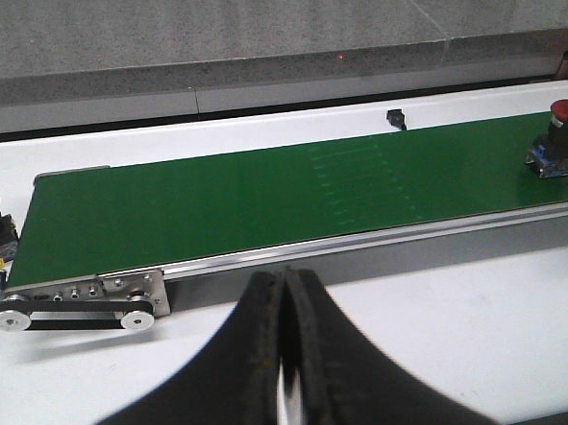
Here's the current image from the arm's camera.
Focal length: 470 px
pixel (369, 191) or pixel (499, 55) in front:
pixel (369, 191)
pixel (127, 238) or pixel (373, 22) in front:
pixel (127, 238)
pixel (342, 397) or pixel (149, 35) in front:
pixel (342, 397)
pixel (425, 114) z-depth (cm):
70.5
est. distance pixel (149, 35) to pixel (499, 55) (cm):
52.6
